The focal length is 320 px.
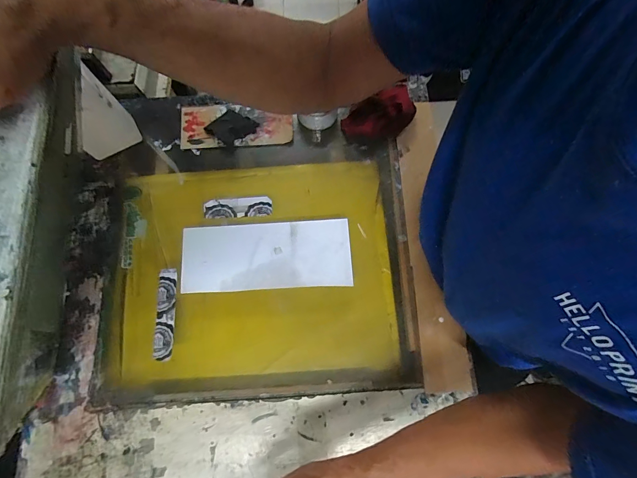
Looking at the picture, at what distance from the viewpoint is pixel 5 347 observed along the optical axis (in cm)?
15.8

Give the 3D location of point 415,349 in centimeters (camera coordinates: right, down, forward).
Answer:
(16.2, 18.4, 53.1)

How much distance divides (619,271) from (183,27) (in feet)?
1.014

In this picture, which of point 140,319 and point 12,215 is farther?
point 140,319

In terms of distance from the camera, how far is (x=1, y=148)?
6.81 inches

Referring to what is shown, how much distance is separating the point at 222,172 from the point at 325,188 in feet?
0.694

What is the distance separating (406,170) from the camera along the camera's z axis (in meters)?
0.600

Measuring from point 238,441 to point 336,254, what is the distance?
1.089 ft

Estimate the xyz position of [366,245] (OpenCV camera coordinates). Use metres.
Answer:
(0.094, 0.014, 0.621)

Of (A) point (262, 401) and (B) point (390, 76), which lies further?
(A) point (262, 401)

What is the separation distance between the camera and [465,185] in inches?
12.61

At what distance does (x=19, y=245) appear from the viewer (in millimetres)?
170

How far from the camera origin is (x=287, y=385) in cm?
51.8

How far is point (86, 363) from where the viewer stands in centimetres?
51.4

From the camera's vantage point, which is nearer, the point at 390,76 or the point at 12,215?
the point at 12,215

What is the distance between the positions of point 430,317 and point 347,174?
30.9 centimetres

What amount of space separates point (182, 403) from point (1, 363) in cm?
40.7

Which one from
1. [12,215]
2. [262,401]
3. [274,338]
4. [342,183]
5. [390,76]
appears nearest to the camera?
[12,215]

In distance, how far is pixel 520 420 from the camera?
0.333 metres

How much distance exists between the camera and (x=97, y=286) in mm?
543

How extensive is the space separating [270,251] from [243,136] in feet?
0.762

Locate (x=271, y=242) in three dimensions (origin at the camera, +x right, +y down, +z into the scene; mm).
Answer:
(-84, 7, 569)

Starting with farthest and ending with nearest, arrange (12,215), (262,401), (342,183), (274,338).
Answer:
(342,183) → (274,338) → (262,401) → (12,215)
